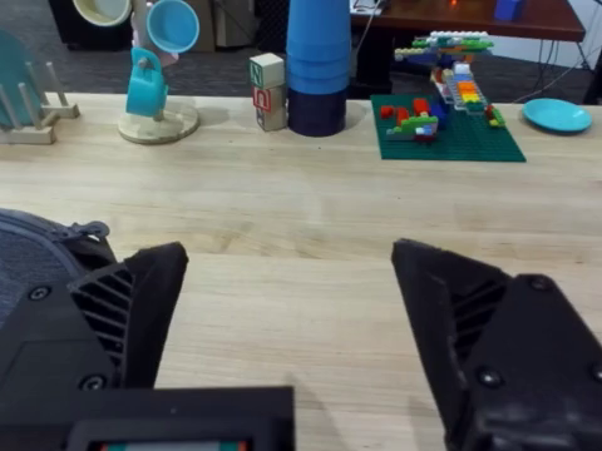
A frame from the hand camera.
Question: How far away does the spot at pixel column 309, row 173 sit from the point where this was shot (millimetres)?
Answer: 500 millimetres.

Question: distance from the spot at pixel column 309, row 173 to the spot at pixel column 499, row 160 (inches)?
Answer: 8 inches.

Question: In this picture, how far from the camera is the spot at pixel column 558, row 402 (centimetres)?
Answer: 10 centimetres.

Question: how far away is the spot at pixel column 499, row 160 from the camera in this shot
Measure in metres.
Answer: 0.52 metres.

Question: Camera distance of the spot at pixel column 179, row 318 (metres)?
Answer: 0.35 metres.

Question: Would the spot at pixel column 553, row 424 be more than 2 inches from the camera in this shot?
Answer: Yes.

